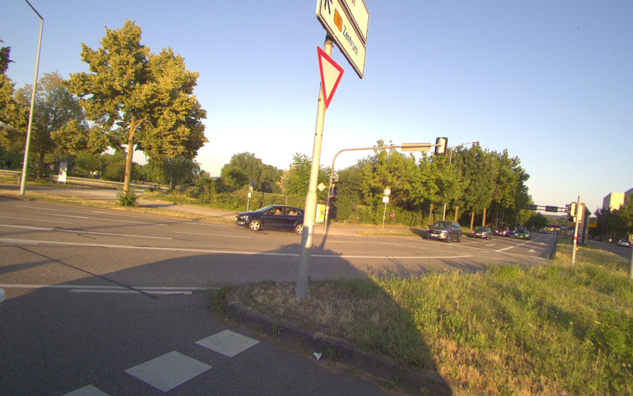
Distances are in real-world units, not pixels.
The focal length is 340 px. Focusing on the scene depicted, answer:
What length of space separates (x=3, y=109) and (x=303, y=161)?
2141 cm

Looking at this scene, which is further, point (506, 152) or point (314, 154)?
point (506, 152)

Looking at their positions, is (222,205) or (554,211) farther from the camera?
(554,211)

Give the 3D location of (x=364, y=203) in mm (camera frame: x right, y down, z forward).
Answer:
(6031, 713, 42188)

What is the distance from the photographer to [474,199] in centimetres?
4319

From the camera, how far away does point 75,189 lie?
29.9 meters

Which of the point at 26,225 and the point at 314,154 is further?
the point at 26,225

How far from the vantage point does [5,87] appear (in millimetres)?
19698

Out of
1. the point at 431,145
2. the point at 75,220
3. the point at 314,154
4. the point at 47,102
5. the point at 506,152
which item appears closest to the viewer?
the point at 314,154

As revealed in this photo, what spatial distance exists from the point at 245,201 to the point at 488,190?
3558 cm

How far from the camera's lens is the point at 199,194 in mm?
37291

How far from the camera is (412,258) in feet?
42.8

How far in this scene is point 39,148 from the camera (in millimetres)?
25919

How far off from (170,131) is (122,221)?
697cm

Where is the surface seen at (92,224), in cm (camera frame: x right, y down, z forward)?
(-772, 89, 1176)

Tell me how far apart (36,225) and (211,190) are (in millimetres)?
24199

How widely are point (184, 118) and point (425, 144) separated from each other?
1562 centimetres

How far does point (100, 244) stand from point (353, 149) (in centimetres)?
1601

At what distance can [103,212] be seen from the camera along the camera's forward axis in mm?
17789

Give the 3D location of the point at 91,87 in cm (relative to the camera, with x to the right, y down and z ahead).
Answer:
(-1241, -589, 1902)

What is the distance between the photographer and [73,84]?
18623 mm

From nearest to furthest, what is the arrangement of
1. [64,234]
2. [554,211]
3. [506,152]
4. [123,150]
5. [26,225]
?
[64,234] < [26,225] < [123,150] < [506,152] < [554,211]

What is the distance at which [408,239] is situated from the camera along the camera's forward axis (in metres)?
25.1
